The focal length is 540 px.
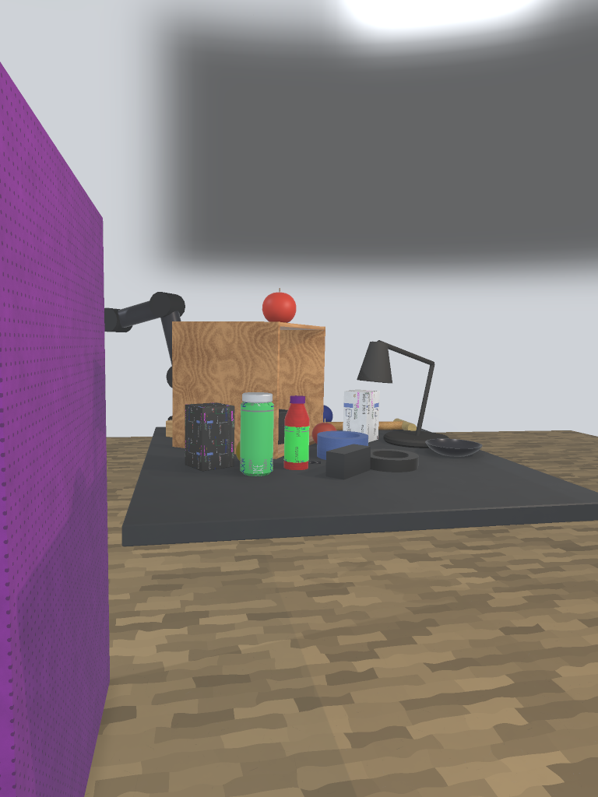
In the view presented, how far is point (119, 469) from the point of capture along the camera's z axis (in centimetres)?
421.2

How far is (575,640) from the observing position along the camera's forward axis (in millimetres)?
1870

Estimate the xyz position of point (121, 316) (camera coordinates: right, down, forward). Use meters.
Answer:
(-0.506, -0.233, 1.521)

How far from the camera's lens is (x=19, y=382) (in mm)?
720

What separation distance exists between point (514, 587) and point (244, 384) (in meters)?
1.738

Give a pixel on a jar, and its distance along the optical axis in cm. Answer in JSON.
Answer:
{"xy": [256, 433], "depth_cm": 97.2}

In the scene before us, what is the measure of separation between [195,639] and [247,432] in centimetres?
116.9

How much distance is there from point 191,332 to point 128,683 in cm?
109.2

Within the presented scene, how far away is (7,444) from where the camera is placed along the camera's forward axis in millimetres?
672

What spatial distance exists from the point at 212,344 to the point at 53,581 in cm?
55.7

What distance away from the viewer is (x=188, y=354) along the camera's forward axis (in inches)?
47.63

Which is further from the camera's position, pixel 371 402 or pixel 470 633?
pixel 470 633

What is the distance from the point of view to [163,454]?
1164 millimetres

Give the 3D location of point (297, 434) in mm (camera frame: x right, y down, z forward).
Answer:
(-2, 70, 1034)

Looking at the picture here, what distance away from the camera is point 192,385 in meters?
1.212

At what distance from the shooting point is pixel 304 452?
1042 millimetres

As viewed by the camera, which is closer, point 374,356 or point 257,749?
point 374,356

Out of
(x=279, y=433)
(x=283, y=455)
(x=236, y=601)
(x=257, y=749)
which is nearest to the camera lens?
(x=283, y=455)

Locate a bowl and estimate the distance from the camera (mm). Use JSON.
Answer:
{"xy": [453, 444], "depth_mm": 1277}
